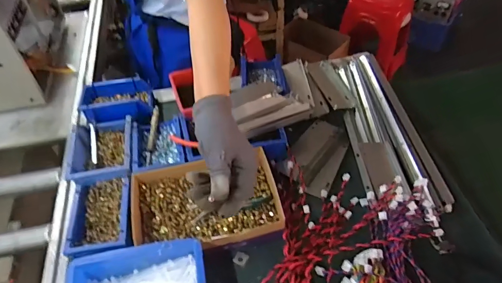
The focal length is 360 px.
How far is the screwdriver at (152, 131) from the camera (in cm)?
77.8
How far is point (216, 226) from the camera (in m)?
0.64
